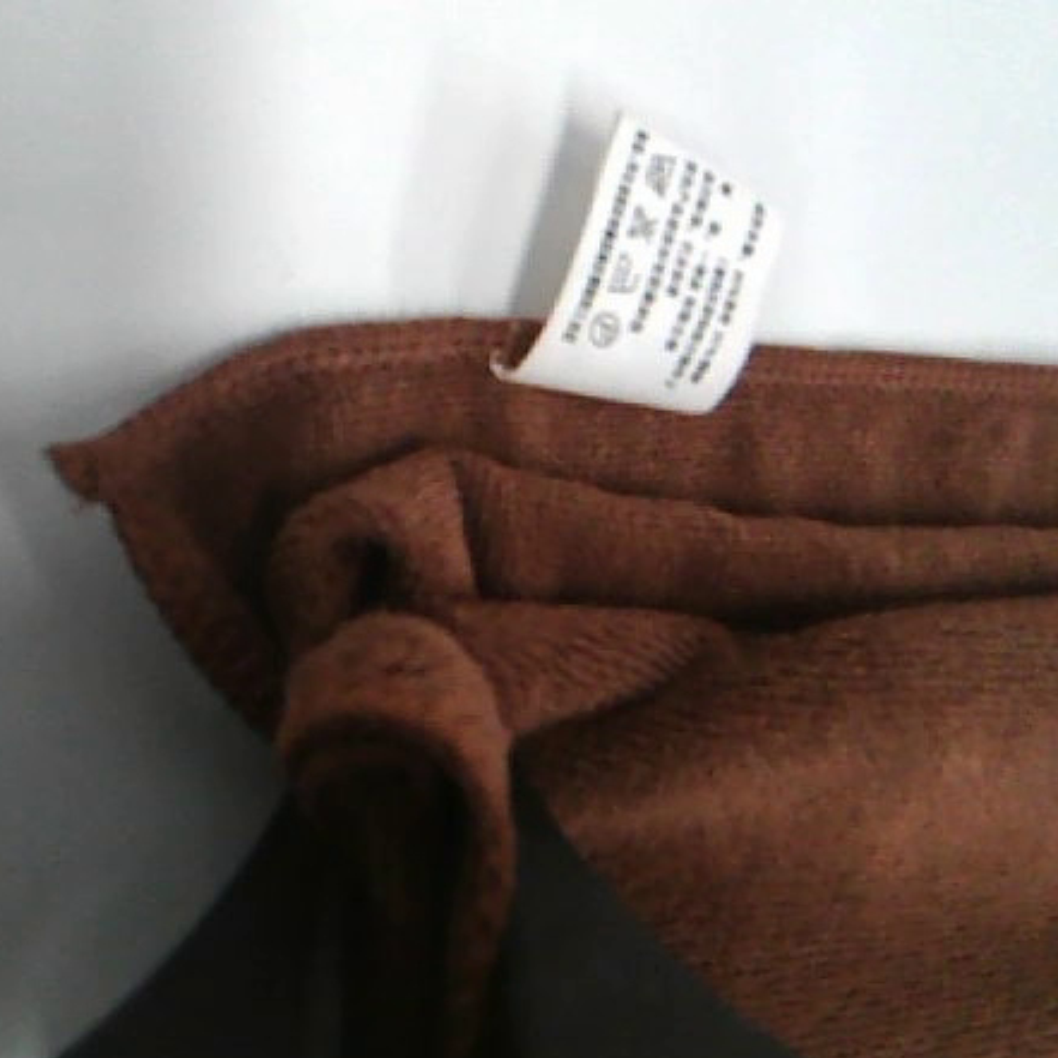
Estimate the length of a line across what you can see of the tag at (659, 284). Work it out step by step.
Real size ~ 2.7 cm
Endpoints: (600, 397), (719, 170)
Apparent size = sqrt((719 - 600)**2 + (397 - 170)**2) = 256 px
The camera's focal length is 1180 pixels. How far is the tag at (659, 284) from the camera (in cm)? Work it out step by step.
Depth = focal length * real size / apparent size = 1180 * 2.7 / 256 = 12.4 cm
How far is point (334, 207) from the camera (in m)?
0.12
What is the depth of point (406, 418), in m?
0.12
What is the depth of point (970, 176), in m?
0.17
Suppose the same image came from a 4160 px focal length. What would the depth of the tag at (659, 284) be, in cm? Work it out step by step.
Depth = focal length * real size / apparent size = 4160 * 2.7 / 256 = 43.9 cm
